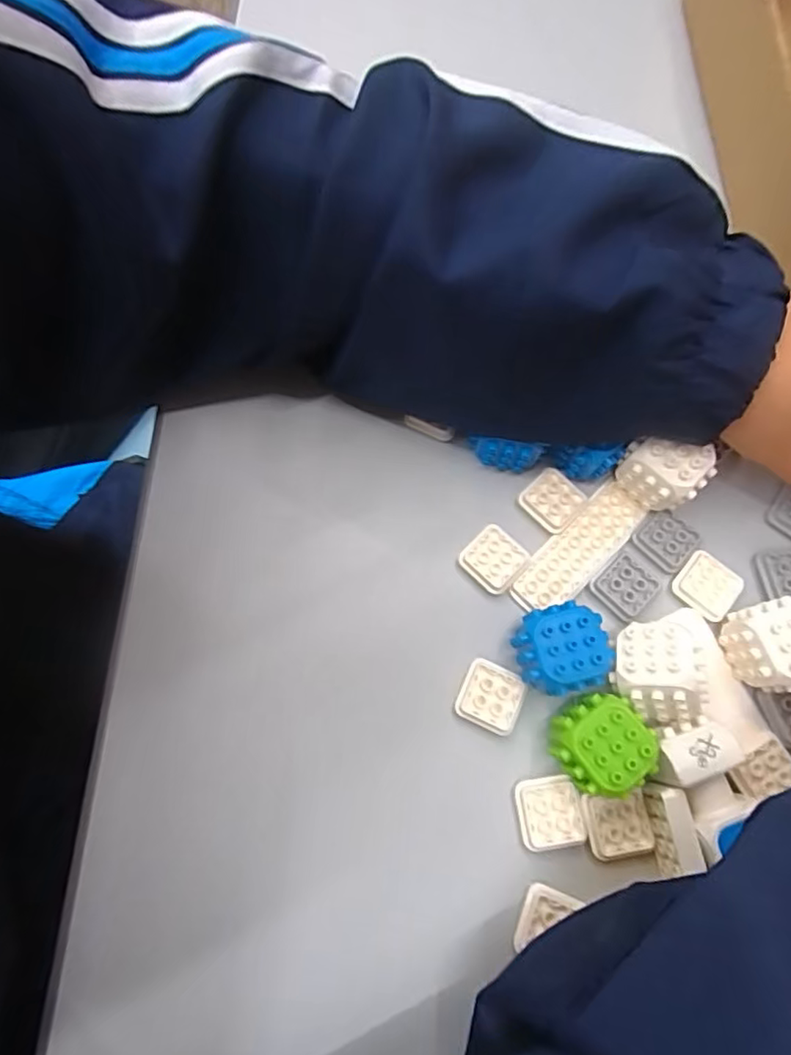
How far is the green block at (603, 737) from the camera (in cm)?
23.9
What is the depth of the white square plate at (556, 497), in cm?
28.8
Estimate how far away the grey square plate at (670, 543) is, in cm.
28.0
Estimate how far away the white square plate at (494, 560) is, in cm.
28.0
